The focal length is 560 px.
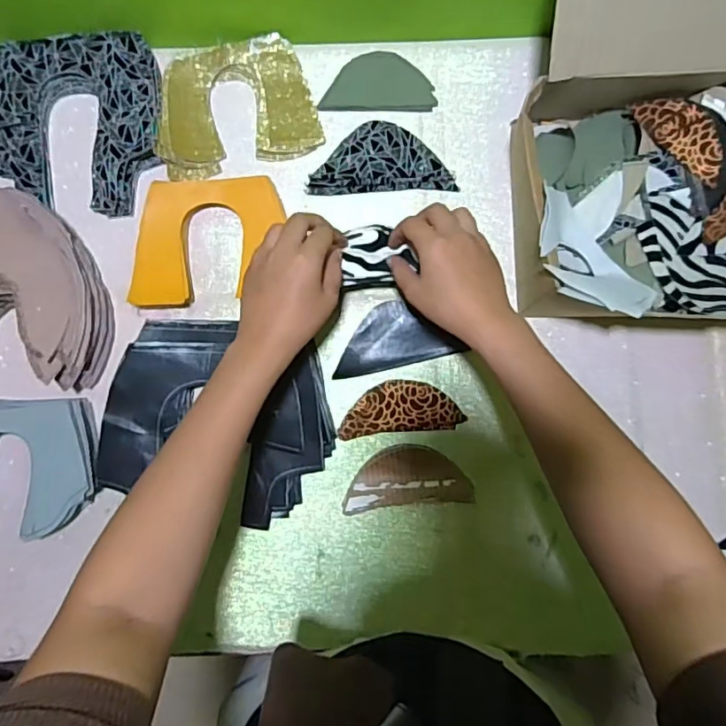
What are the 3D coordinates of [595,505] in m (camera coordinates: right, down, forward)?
(0.142, 0.086, 0.353)

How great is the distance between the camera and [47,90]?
549 millimetres

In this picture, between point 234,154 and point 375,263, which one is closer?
point 375,263

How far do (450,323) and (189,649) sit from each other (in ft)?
1.202

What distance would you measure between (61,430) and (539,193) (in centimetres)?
46.4

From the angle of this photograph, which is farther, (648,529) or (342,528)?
(342,528)

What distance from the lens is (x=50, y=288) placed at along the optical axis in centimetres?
50.1

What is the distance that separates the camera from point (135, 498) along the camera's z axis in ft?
1.198

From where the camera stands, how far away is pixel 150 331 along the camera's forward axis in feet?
1.689

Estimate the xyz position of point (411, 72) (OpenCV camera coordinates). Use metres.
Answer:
(0.050, -0.306, 0.559)

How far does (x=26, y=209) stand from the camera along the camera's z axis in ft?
1.639

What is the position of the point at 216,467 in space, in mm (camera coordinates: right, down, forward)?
(-98, 68, 380)

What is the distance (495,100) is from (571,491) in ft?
1.337

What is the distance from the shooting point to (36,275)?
0.499 meters

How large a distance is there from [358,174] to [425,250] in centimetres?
16.5

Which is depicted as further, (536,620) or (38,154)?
(38,154)

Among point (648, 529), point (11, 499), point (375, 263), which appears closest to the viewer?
point (648, 529)

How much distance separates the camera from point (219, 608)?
52.3 cm

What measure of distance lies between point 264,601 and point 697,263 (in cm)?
49.5

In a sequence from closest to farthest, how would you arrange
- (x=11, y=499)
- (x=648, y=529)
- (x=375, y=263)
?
(x=648, y=529) → (x=375, y=263) → (x=11, y=499)

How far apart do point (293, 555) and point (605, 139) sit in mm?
502

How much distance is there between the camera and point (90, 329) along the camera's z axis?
1.687 feet

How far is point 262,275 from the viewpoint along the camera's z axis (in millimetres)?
432
